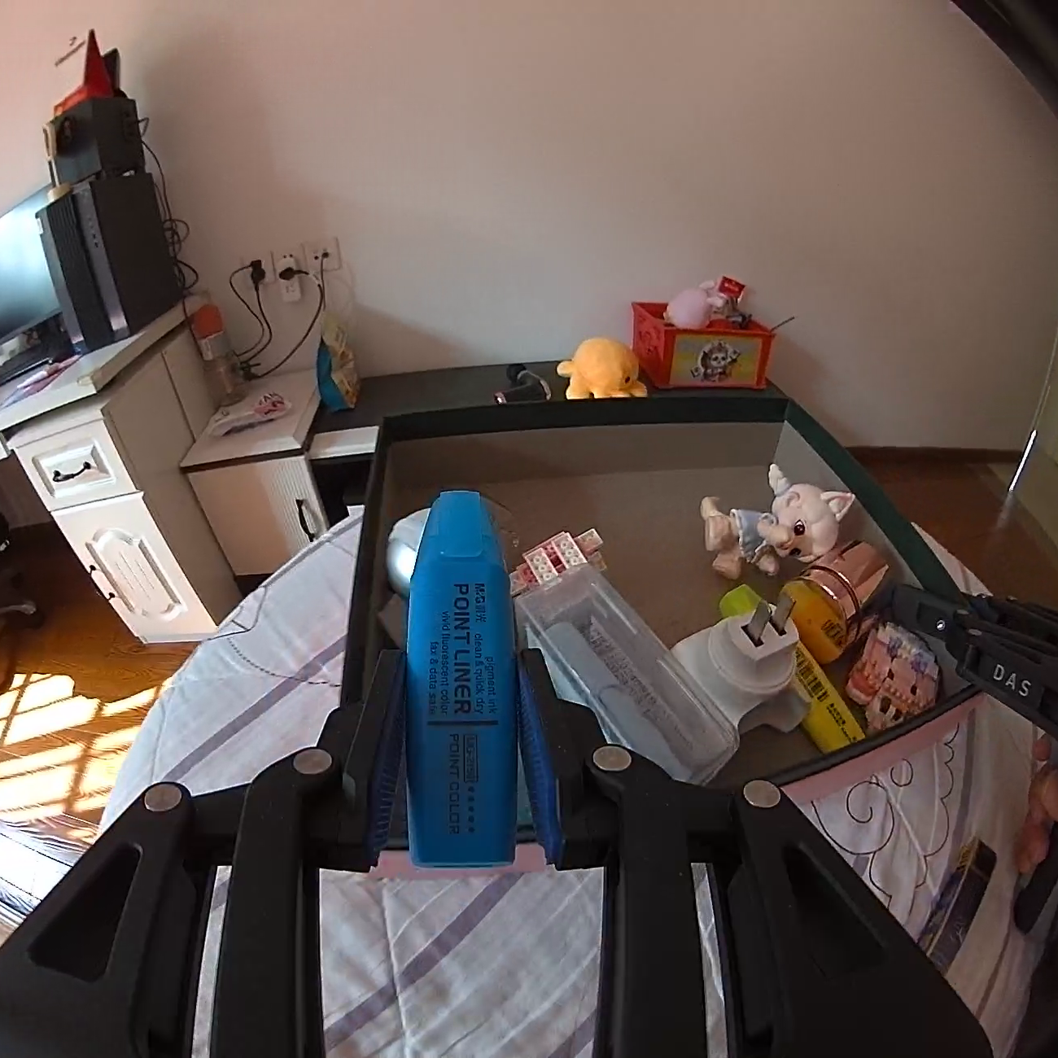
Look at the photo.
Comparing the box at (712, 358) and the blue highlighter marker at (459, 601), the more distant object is the box.
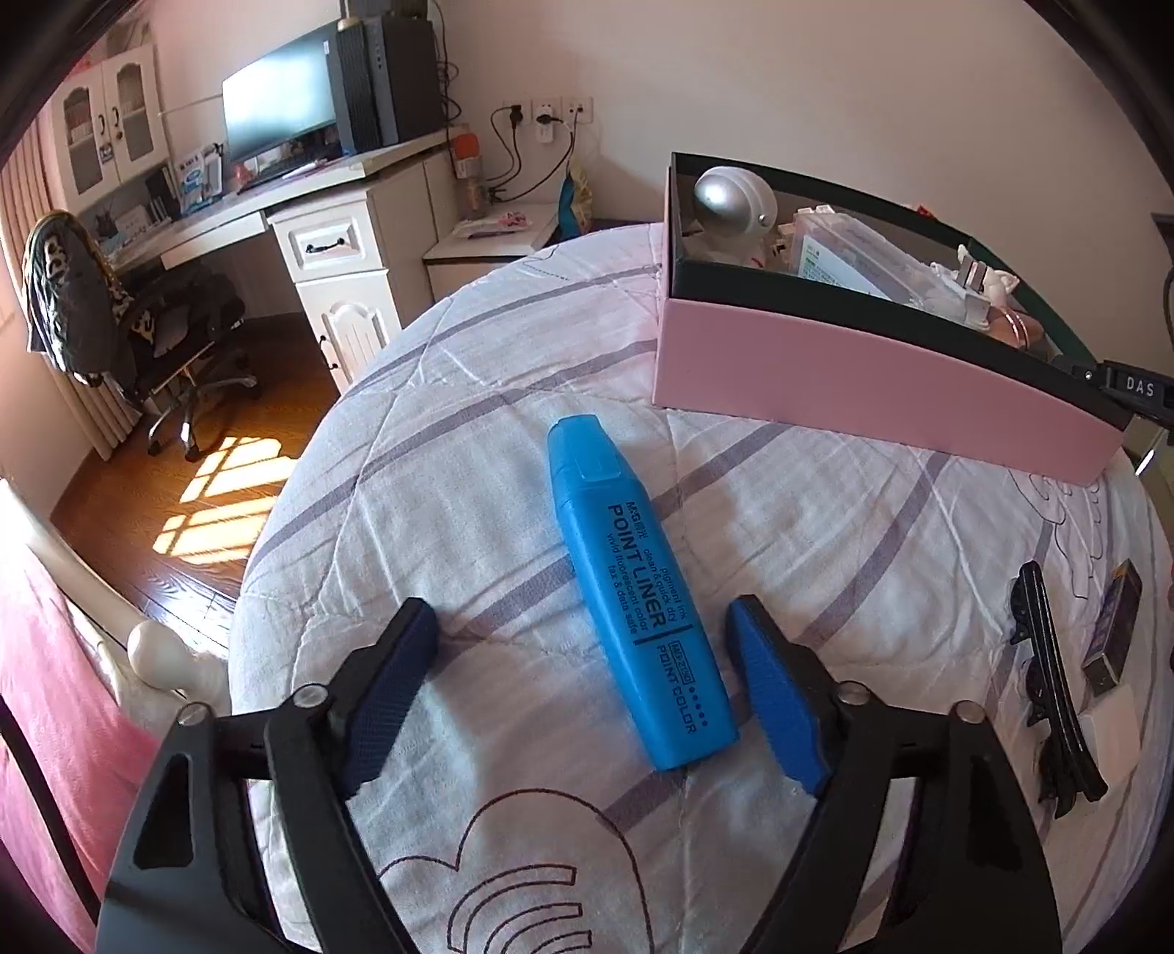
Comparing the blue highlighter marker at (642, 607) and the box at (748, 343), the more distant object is the box.
